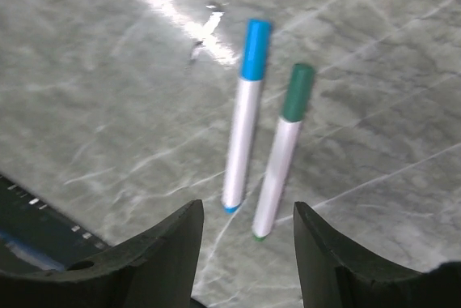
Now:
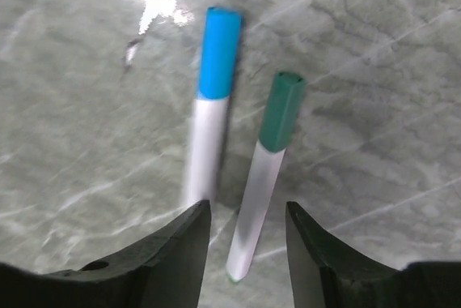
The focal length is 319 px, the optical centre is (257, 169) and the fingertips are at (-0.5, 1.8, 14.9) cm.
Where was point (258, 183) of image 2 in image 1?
[280, 152]
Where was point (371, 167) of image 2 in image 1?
[368, 140]
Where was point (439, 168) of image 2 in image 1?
[422, 143]
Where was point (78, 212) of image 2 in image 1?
[144, 175]
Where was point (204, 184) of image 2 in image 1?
[240, 151]
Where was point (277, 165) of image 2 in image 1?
[294, 135]
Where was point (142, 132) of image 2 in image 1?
[198, 109]
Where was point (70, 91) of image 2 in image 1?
[153, 78]
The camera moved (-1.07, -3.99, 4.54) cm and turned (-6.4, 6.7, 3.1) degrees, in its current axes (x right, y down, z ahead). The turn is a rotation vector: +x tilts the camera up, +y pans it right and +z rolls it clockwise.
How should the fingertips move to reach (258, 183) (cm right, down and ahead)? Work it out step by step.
Match in image 1: (280, 152)
Lens distortion: small
Without the rotation = (280, 152) rotated by (6.4, -6.7, -3.1) degrees = (241, 116)
Parallax in y = 116 - 183 = -67 px
Pixels from centre = 116 - 169 = -53 px
Depth = (focal length * move down - pixels from centre * move ahead) / parallax = (319 * (-3.99) - (-53) * 4.54) / (-67) = (-1272.81 - (-240.62)) / (-67) = -1032.19 / (-67) = 15.4 cm
Right of the camera = (x - centre x) * depth / focal length = (258 - 257) * 15.4 / 319 = 0.0 cm
Down from the camera = (y - centre y) * depth / focal length = (183 - 169) * 15.4 / 319 = 0.7 cm
From the fingertips = (right, down, depth) - fingertips = (0.0, 0.7, 15.4) - (-0.5, 1.8, 14.9) = (0.5, -1.1, 0.5) cm
Between the fingers? maybe
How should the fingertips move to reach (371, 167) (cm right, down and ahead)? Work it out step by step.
Match in image 1: (368, 140)
Lens distortion: small
Without the rotation = (368, 140) rotated by (6.4, -6.7, -3.1) degrees = (327, 100)
Parallax in y = 100 - 167 = -67 px
Pixels from centre = 100 - 169 = -69 px
Depth = (focal length * move down - pixels from centre * move ahead) / parallax = (319 * (-3.99) - (-69) * 4.54) / (-67) = (-1272.81 - (-313.26)) / (-67) = -959.55 / (-67) = 14.3 cm
Right of the camera = (x - centre x) * depth / focal length = (371 - 257) * 14.3 / 319 = 5.1 cm
Down from the camera = (y - centre y) * depth / focal length = (167 - 169) * 14.3 / 319 = -0.1 cm
From the fingertips = (right, down, depth) - fingertips = (5.1, -0.1, 14.3) - (-0.5, 1.8, 14.9) = (5.6, -1.9, -0.6) cm
Between the fingers? no
